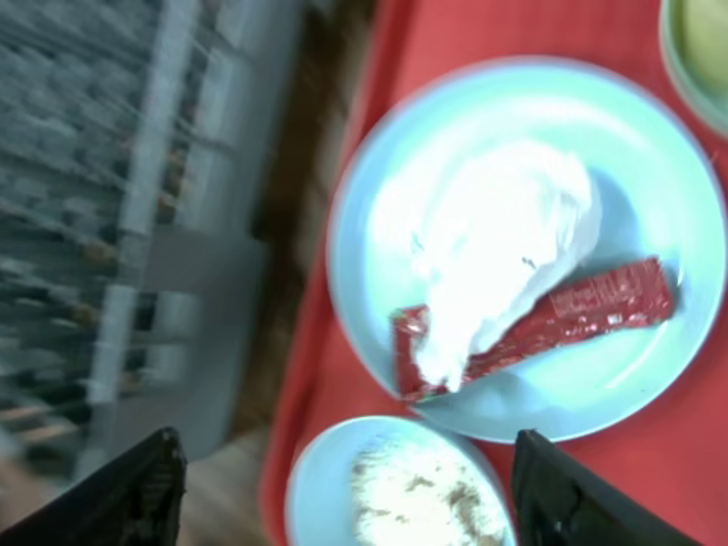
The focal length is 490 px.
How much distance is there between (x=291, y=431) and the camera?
0.31 m

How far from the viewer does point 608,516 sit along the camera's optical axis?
0.206ft

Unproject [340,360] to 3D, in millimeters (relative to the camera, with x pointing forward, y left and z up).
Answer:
(305, 15, -54)

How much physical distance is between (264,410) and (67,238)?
214 mm

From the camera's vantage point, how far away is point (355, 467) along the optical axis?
0.973 feet

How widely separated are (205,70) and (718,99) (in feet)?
0.78

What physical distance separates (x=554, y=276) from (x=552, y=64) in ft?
0.36

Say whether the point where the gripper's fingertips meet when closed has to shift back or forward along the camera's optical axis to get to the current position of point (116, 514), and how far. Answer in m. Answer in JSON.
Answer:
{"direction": "back", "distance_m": 0.028}

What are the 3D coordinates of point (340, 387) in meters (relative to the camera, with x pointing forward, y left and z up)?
(0.305, 0.015, -0.071)

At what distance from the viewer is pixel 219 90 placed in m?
0.26

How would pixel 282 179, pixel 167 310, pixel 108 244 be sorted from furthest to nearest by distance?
pixel 108 244 > pixel 282 179 > pixel 167 310

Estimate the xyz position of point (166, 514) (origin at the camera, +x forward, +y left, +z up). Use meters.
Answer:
(0.085, 0.035, -0.043)

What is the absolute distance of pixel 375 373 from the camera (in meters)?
0.27

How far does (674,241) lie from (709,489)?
11.2 cm

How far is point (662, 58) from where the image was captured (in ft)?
0.76

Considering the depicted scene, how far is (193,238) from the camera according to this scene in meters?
0.27

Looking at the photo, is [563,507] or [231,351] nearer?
[563,507]

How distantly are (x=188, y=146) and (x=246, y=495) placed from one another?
0.24m

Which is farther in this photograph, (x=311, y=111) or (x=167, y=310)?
(x=311, y=111)

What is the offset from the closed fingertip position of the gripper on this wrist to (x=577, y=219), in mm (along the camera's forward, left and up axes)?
(133, -101, 59)

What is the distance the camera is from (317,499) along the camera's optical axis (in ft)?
0.97

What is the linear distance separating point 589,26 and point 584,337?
0.15 m

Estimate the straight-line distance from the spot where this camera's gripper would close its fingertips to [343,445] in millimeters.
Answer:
208

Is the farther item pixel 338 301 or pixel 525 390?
pixel 338 301

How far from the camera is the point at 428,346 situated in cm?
24.8

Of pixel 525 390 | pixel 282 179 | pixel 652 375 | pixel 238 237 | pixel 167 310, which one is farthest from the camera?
pixel 282 179

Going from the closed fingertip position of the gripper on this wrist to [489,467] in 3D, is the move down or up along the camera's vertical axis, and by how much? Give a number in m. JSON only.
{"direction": "down", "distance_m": 0.066}
